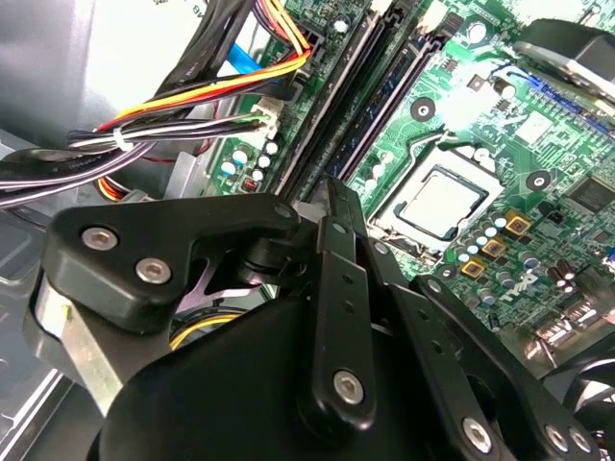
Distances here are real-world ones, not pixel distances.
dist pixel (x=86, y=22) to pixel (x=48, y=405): 19.8 centimeters.
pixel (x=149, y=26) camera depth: 19.4 centimeters.
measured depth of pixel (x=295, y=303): 8.9 centimeters.
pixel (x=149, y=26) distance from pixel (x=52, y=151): 8.9 centimeters.
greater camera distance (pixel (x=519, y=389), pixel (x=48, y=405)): Pixel (x=48, y=405).
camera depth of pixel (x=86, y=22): 19.6 centimeters.
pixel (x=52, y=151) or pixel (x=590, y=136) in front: Pixel (x=52, y=151).
